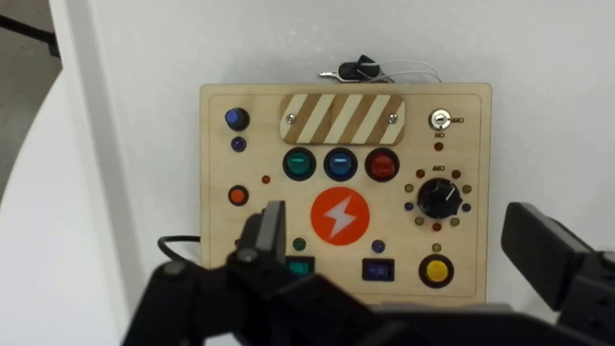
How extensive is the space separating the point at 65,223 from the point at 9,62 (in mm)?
1057

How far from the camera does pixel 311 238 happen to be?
0.274 metres

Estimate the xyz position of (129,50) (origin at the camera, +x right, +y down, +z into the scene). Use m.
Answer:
(-0.138, -0.096, 0.315)

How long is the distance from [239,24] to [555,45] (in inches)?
9.09

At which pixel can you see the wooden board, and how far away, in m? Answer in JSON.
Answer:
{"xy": [388, 207], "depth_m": 0.268}

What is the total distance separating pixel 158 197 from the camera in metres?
0.318

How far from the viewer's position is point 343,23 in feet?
0.979

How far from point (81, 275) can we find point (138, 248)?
2.25 inches

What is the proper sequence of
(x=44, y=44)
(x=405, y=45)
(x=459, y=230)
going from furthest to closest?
(x=44, y=44) > (x=405, y=45) > (x=459, y=230)

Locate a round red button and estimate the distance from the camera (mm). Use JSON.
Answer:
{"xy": [381, 165], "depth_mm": 260}

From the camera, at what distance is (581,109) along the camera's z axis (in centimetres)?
28.1

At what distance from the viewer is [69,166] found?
329 millimetres

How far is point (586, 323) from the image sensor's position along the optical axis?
8.4 centimetres

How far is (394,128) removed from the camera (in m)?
0.261

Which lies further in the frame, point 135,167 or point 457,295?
point 135,167

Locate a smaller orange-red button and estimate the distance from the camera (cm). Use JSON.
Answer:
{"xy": [237, 195], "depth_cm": 27.5}

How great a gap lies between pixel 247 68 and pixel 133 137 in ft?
0.344

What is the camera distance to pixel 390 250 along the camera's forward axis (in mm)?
269

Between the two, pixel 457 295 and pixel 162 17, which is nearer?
pixel 457 295

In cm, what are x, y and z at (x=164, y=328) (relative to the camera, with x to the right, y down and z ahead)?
(-3.0, 3.3, 8.7)
